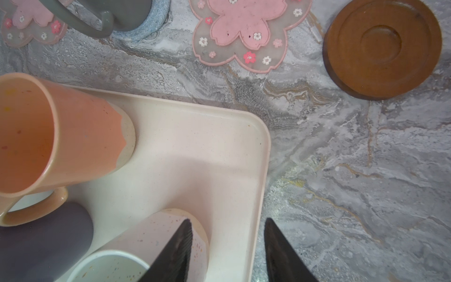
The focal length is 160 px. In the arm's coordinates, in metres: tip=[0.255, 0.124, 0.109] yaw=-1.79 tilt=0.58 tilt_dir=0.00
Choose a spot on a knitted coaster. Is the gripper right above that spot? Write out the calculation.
Knitted coaster: pixel (154, 21)
Where the gripper would land: (236, 191)
Error right in the image ≈ -0.107 m
Error up in the image ≈ 0.207 m
Image right, in the arm's axes = (cos(yaw), sin(yaw)) = (cos(-1.79), sin(-1.79)) = (-0.217, -0.976)
Image up, in the arm's axes = (-sin(yaw), cos(yaw)) = (0.976, -0.217)
Move = error right × image right + error up × image up = -0.107 × (-0.217, -0.976) + 0.207 × (0.976, -0.217) = (0.225, 0.060) m
Goal = tip + move = (0.255, 0.124) + (0.225, 0.060) = (0.480, 0.184) m
Length of the move = √(0.225² + 0.060²) = 0.233 m
Lined up (within 0.02 m)? 0.233 ≥ 0.02, so no
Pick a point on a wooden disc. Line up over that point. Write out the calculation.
Wooden disc: pixel (383, 46)
Where the gripper would land: (236, 191)
Error right in the image ≈ 0.162 m
Error up in the image ≈ 0.150 m
Image right, in the arm's axes = (cos(yaw), sin(yaw)) = (cos(-1.79), sin(-1.79)) = (-0.217, -0.976)
Image up, in the arm's axes = (-sin(yaw), cos(yaw)) = (0.976, -0.217)
Move = error right × image right + error up × image up = 0.162 × (-0.217, -0.976) + 0.150 × (0.976, -0.217) = (0.111, -0.191) m
Goal = tip + move = (0.255, 0.124) + (0.111, -0.191) = (0.366, -0.067) m
Length of the move = √(0.111² + (-0.191)²) = 0.221 m
Lined up before the move (within 0.02 m)? 0.221 ≥ 0.02, so no
